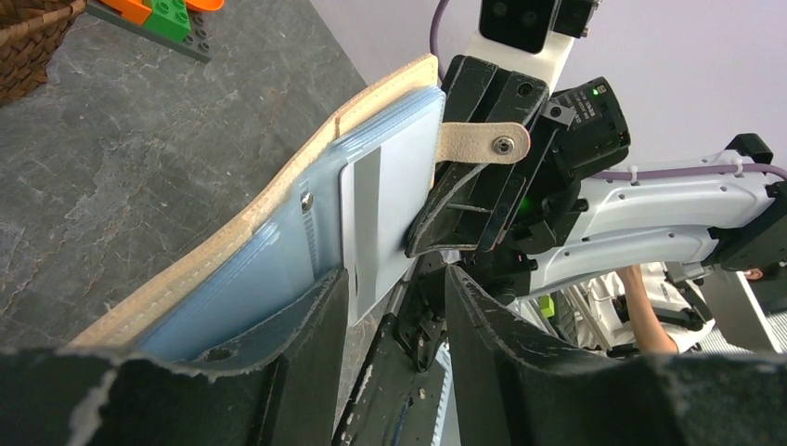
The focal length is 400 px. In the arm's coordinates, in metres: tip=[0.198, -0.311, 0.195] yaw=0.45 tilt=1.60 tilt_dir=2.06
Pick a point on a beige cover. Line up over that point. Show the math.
Beige cover: at (466, 138)
Spot straight below the gripper: (157, 391)
Gap right in the image ≈ 0.015 m
Gap up in the image ≈ 0.070 m
Image right, in the arm's axes = (cos(yaw), sin(yaw)) = (cos(0.45), sin(0.45)) = (0.900, 0.435)
Image up, in the arm's axes = (-sin(yaw), cos(yaw)) = (-0.435, 0.900)
Move = gap right * image right + gap up * image up = 0.015 * (0.900, 0.435) + 0.070 * (-0.435, 0.900) = (-0.017, 0.070) m
Target = tip + move = (0.198, -0.311) + (-0.017, 0.070) = (0.181, -0.241) m
Length of the move = sqrt((-0.017)^2 + 0.070^2) = 0.072 m
Lined up already (within 0.02 m)? 0.072 >= 0.02, so no
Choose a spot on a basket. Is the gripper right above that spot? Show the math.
Basket: at (36, 20)
Spot straight below the gripper: (157, 391)
Gap right in the image ≈ -0.146 m
Gap up in the image ≈ 0.115 m
Image right, in the arm's axes = (cos(yaw), sin(yaw)) = (cos(0.45), sin(0.45)) = (0.900, 0.435)
Image up, in the arm's axes = (-sin(yaw), cos(yaw)) = (-0.435, 0.900)
Move = gap right * image right + gap up * image up = -0.146 * (0.900, 0.435) + 0.115 * (-0.435, 0.900) = (-0.181, 0.040) m
Target = tip + move = (0.198, -0.311) + (-0.181, 0.040) = (0.017, -0.271) m
Length of the move = sqrt((-0.181)^2 + 0.040^2) = 0.185 m
Lined up (within 0.02 m)? 0.185 >= 0.02, so no
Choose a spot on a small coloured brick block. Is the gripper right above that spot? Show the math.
Small coloured brick block: at (168, 22)
Spot straight below the gripper: (157, 391)
Gap right in the image ≈ -0.115 m (as if seen from straight overhead; perspective puts the point's pixel right of the landing spot)
Gap up in the image ≈ 0.264 m
Image right, in the arm's axes = (cos(yaw), sin(yaw)) = (cos(0.45), sin(0.45)) = (0.900, 0.435)
Image up, in the arm's axes = (-sin(yaw), cos(yaw)) = (-0.435, 0.900)
Move = gap right * image right + gap up * image up = -0.115 * (0.900, 0.435) + 0.264 * (-0.435, 0.900) = (-0.218, 0.188) m
Target = tip + move = (0.198, -0.311) + (-0.218, 0.188) = (-0.020, -0.123) m
Length of the move = sqrt((-0.218)^2 + 0.188^2) = 0.288 m
Lined up (within 0.02 m)? 0.288 >= 0.02, so no
